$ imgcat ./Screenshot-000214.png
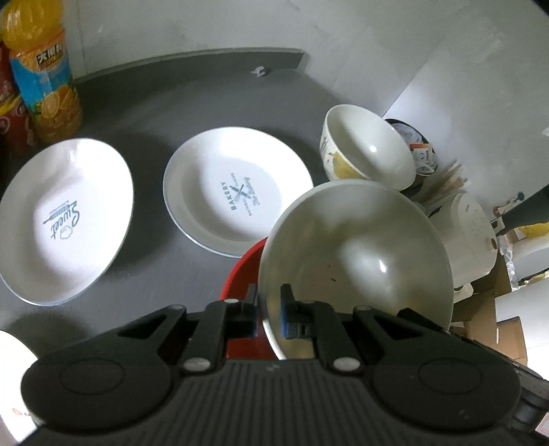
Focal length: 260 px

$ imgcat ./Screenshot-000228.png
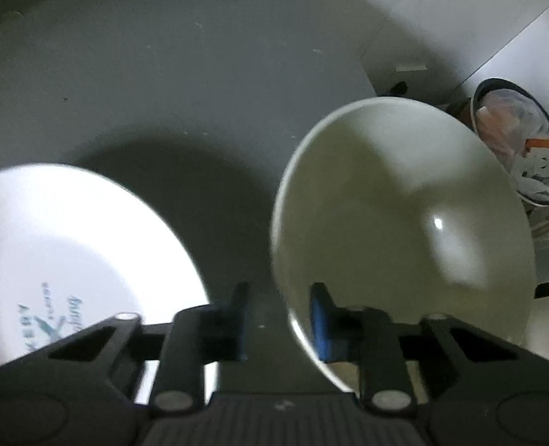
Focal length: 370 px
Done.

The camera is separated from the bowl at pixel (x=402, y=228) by 0.213 meters.
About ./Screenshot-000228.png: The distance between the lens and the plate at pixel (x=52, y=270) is 0.169 meters.
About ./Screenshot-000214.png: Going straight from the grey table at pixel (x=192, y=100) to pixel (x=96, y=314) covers 0.334 meters.
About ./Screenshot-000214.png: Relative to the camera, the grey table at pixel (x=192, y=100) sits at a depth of 0.360 meters.
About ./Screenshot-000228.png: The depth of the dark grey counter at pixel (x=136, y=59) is 0.222 meters.
